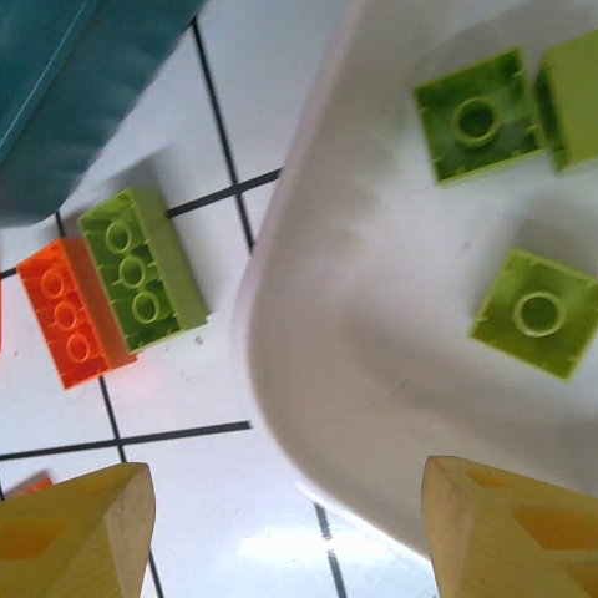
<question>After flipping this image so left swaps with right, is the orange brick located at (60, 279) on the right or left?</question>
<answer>right</answer>
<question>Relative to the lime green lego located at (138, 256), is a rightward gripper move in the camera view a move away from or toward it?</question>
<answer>away from</answer>
